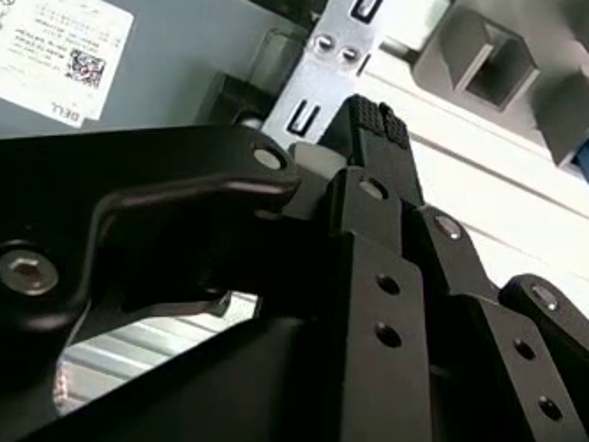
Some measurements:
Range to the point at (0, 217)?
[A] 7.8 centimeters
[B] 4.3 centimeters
A
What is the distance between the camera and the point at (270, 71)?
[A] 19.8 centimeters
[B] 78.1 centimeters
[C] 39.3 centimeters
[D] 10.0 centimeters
A
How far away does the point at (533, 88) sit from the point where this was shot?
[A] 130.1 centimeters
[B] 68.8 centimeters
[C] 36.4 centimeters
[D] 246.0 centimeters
C
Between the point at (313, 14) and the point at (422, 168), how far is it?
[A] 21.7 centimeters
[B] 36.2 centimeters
A
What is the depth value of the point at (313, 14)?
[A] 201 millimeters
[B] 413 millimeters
A
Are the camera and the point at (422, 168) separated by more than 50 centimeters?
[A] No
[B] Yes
A
